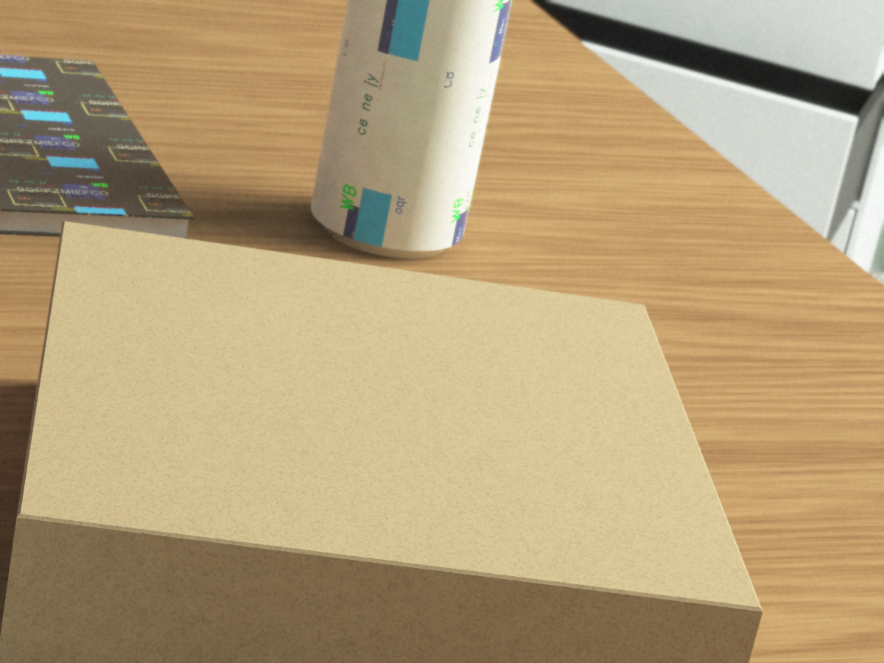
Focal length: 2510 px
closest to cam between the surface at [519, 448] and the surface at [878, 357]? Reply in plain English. Looking at the surface at [519, 448] and the surface at [878, 357], what sits nearer the lens is the surface at [519, 448].
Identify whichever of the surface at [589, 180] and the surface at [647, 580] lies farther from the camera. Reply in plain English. Ranking the surface at [589, 180] and the surface at [647, 580] by depth, the farther comes out as the surface at [589, 180].
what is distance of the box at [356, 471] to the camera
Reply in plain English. The box at [356, 471] sits 27.6 in from the camera.
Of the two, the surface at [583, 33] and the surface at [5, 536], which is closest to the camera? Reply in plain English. Out of the surface at [583, 33] and the surface at [5, 536], closest to the camera is the surface at [5, 536].
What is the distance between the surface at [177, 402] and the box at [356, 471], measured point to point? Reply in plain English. A straight line from the surface at [177, 402] to the box at [356, 471] would be 2.3 in long.
